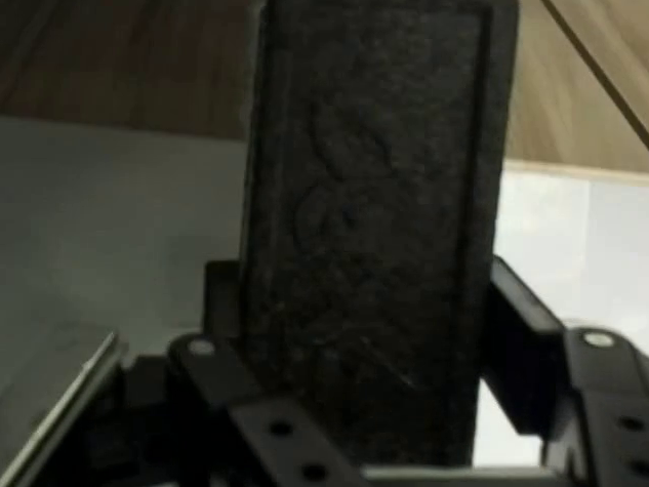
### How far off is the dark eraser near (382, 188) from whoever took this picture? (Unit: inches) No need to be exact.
6 inches

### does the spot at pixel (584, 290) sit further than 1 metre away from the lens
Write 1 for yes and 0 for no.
0

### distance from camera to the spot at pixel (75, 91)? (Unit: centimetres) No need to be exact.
47 centimetres

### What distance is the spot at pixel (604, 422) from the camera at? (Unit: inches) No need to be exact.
4 inches

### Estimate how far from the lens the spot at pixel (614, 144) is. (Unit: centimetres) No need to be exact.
51 centimetres

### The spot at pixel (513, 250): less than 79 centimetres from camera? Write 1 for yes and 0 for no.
1

